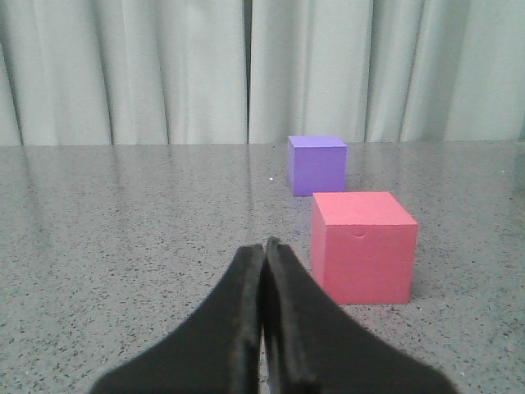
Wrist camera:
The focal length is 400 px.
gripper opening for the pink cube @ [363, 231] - 77 mm
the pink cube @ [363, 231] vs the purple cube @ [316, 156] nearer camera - the pink cube
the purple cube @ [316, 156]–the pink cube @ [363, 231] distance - 205 mm
